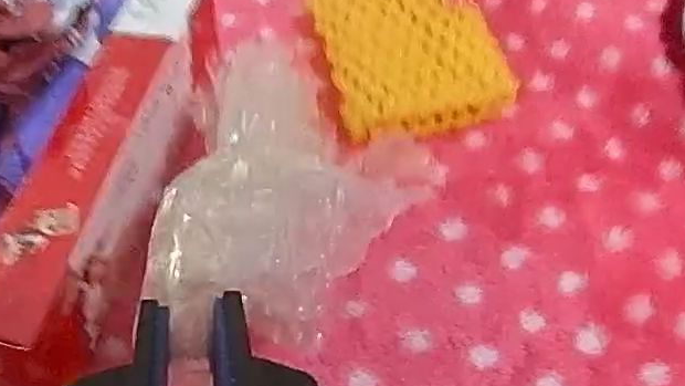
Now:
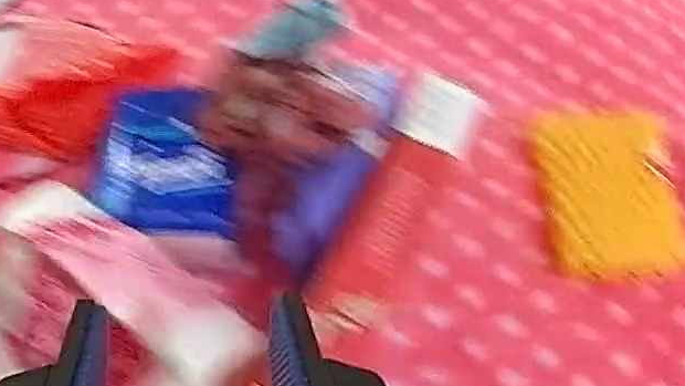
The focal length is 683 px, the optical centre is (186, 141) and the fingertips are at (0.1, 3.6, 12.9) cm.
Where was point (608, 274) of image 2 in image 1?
[411, 130]
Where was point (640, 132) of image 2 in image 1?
out of view
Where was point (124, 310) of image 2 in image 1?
out of view
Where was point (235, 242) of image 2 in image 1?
out of view
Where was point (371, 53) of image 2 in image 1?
out of view
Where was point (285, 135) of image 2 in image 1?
out of view
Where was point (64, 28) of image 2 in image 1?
out of view
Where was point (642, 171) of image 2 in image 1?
[444, 9]
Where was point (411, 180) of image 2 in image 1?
[120, 76]
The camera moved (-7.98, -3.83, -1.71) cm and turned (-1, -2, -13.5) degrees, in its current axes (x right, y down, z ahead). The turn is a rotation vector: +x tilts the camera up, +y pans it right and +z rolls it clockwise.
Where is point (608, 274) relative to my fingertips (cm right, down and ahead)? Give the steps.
Same point in image 1: (411, 130)
Lens distortion: too large to triangulate
Estimated depth ≈ 21.0 cm
Right of the camera ≈ 15.3 cm
Down from the camera ≈ 4.8 cm
Offset = (right, down, depth) - fingertips = (15.3, 4.8, 21.0) - (0.1, 3.6, 12.9) = (15.2, 1.2, 8.1) cm
Between the fingers? no
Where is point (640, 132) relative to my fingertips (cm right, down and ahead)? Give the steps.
Same point in image 1: out of view, so can't triangulate
Estimated depth ≈ 23.7 cm
Right of the camera ≈ 18.8 cm
Down from the camera ≈ -0.4 cm
Offset = (right, down, depth) - fingertips = (18.8, -0.4, 23.7) - (0.1, 3.6, 12.9) = (18.7, -4.0, 10.8) cm
Between the fingers? no
